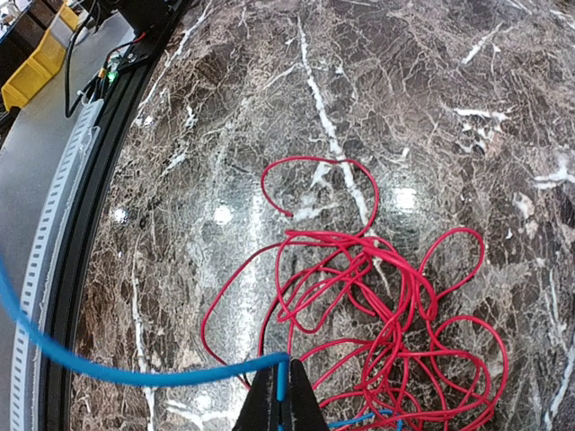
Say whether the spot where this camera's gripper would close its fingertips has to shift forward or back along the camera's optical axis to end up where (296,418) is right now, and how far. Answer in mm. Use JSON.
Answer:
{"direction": "back", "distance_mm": 33}

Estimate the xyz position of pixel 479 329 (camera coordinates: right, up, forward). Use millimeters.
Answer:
(103, -58, 128)

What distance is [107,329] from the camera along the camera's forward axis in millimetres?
203

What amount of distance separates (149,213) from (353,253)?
16.0cm

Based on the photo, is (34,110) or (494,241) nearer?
(494,241)

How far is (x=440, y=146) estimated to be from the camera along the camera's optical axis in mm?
173

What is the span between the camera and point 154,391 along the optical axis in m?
0.172

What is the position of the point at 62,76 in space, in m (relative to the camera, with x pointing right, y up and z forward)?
(-0.441, 0.285, 0.476)

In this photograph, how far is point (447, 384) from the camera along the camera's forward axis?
0.123m

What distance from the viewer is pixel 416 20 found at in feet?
0.732

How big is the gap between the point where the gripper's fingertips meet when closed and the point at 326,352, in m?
0.066

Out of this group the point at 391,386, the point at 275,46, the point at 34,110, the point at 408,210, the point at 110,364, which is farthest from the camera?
the point at 34,110

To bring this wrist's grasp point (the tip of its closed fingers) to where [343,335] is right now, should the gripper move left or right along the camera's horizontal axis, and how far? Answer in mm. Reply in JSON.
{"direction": "right", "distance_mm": 34}

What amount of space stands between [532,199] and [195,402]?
0.781 ft

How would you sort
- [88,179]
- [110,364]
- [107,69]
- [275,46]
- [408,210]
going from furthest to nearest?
1. [107,69]
2. [88,179]
3. [275,46]
4. [110,364]
5. [408,210]

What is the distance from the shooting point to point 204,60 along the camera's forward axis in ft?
0.963

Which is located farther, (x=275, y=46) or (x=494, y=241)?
(x=275, y=46)

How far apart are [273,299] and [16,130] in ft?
2.210

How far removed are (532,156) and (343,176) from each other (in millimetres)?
129

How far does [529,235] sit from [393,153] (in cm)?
9.9

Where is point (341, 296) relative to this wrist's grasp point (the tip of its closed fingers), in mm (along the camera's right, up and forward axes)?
(34, 9, 67)

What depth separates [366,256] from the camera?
0.163 m

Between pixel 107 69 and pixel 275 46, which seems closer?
pixel 275 46

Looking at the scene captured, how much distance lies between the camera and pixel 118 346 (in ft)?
0.638

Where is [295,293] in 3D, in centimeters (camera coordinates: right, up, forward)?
(0.9, -4.3, 17.0)

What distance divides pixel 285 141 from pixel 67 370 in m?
0.267

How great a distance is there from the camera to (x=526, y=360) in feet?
0.366
